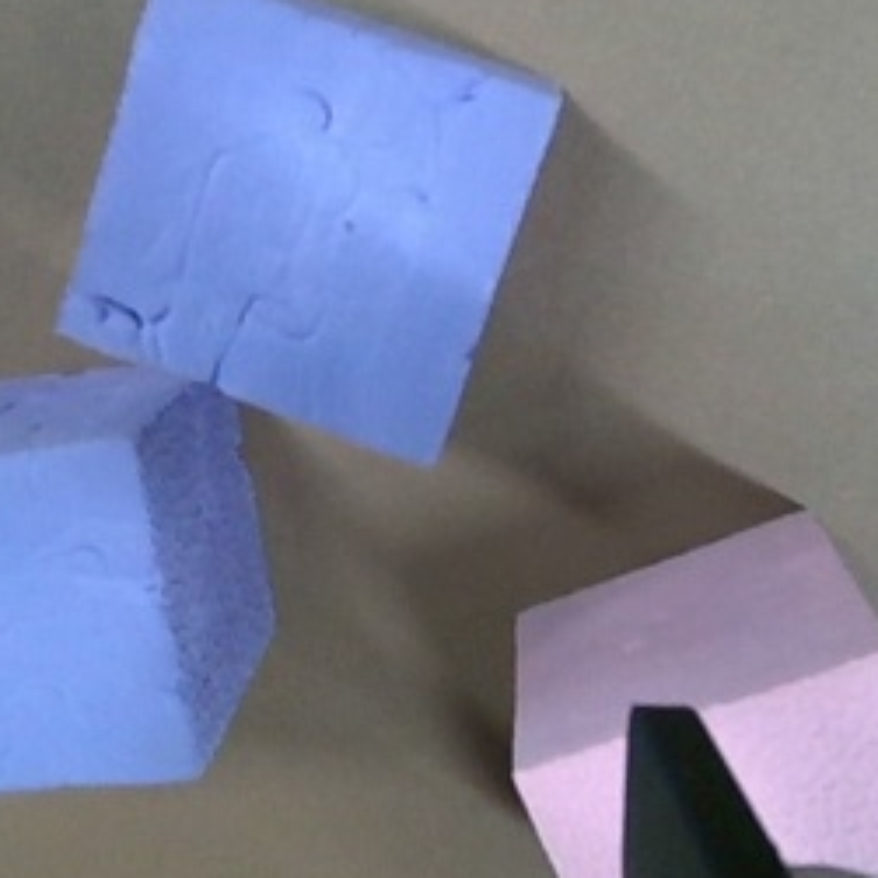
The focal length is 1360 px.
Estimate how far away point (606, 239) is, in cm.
25.2
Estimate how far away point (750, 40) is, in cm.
24.2
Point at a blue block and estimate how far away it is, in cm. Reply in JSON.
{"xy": [316, 180], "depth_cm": 19.9}
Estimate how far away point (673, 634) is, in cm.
22.7
